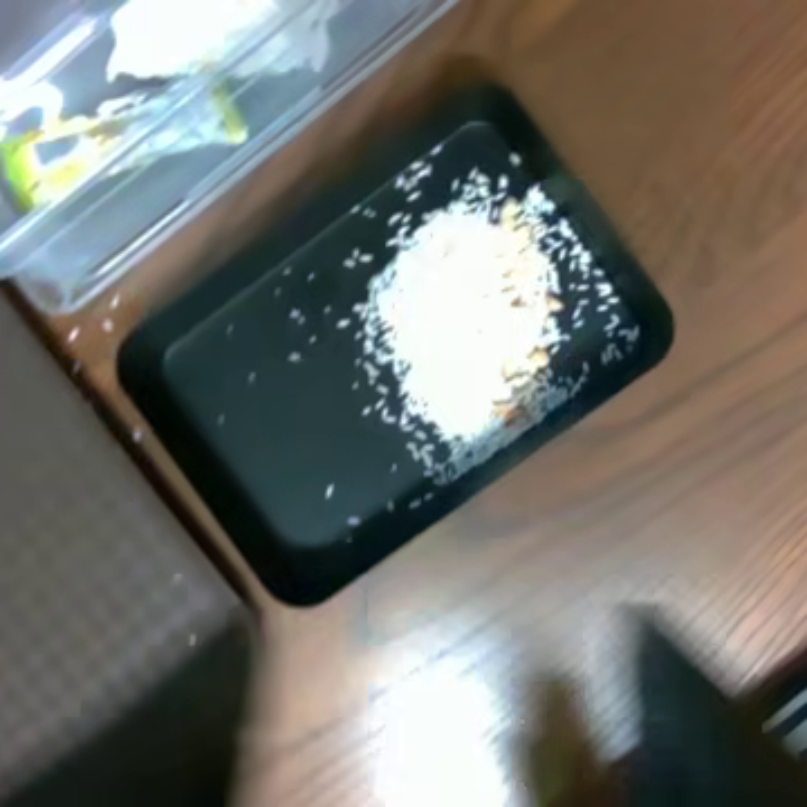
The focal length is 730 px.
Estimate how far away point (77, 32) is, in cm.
43.4
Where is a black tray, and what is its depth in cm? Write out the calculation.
Location: (267, 436)
Opposite edges: (197, 487), (592, 202)
Apparent span = sqrt((592 - 197)^2 + (487 - 202)^2) = 487 px
True span: about 29.1 cm
Depth = focal length * true span / apparent span = 730 * 29.1 / 487 = 43.6 cm
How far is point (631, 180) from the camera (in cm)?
42.6
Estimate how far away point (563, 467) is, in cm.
43.2
